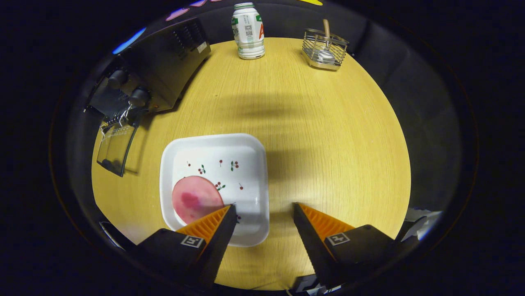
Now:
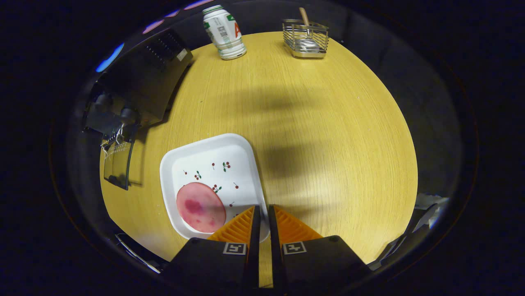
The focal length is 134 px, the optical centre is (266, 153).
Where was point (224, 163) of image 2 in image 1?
[233, 162]
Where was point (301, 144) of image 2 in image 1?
[312, 148]
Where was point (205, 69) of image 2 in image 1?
[222, 65]
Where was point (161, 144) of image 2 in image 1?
[167, 132]
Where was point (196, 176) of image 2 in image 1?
[199, 170]
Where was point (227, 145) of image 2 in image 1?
[239, 145]
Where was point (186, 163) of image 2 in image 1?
[191, 155]
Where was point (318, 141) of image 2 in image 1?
[327, 147]
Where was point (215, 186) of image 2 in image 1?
[218, 183]
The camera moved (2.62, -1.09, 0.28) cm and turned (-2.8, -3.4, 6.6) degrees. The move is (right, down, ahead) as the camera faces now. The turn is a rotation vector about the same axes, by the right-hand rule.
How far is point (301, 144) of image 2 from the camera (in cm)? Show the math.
In image 1: (312, 148)
Lens distortion: small
With the camera's turn undone = (312, 148) rotated by (2.8, 3.4, -6.6) degrees = (320, 135)
Shift in x = 320 − 301 = 19 px
Pixels from centre = 320 − 266 = 54 px
Depth = (focal length × move right − pixels from centre × move ahead) / shift = (134 × 2.62 − 54 × 0.28) / 19 = (351.08 − 15.12) / 19 = 335.96 / 19 = 17.7 cm
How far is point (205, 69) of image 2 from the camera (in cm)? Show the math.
In image 1: (222, 65)
Lens distortion: too large to triangulate
Depth ≈ 23.7 cm
